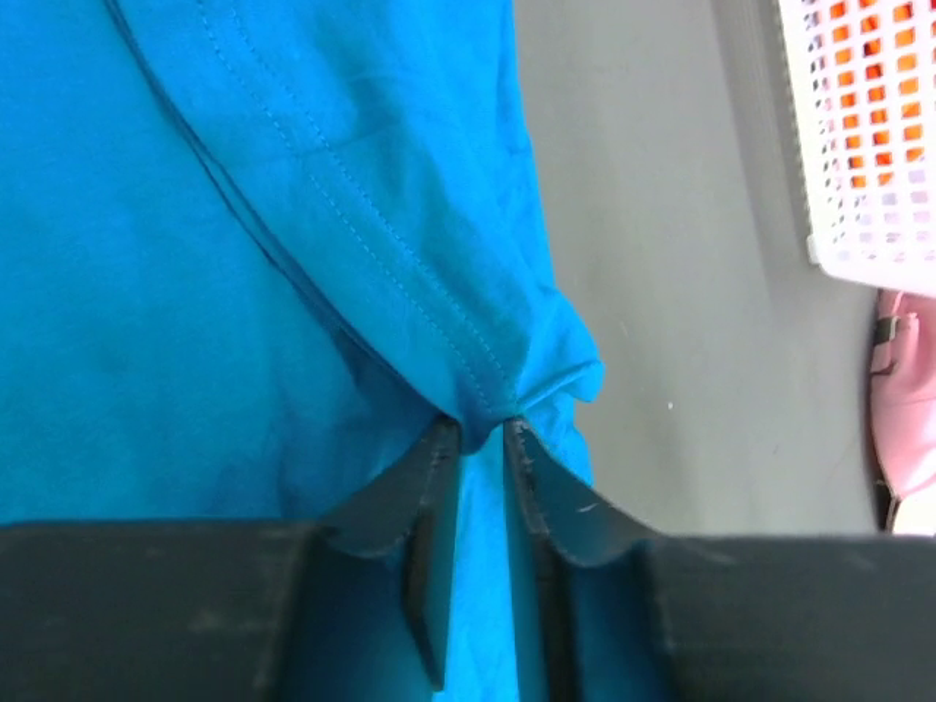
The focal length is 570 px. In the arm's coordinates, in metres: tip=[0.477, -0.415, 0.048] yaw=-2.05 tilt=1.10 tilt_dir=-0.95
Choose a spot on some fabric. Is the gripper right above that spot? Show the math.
Fabric: pixel (274, 252)
Going straight down, the gripper lands at: (451, 422)
Gap right in the picture ≈ -0.053 m
Gap up in the picture ≈ 0.039 m
Picture right, in the arm's axes = (cos(yaw), sin(yaw)) = (cos(-2.05), sin(-2.05)) = (-0.461, -0.887)
Picture up, in the arm's axes = (-sin(yaw), cos(yaw)) = (0.887, -0.461)
Move = gap right · picture right + gap up · picture up = -0.053 · (-0.461, -0.887) + 0.039 · (0.887, -0.461) = (0.059, 0.029) m
New position = tip + move = (0.477, -0.415) + (0.059, 0.029) = (0.536, -0.386) m
Length of the move = √(0.059² + 0.029²) = 0.066 m
Lined up (within 0.02 m)? 0.066 ≥ 0.02, so no
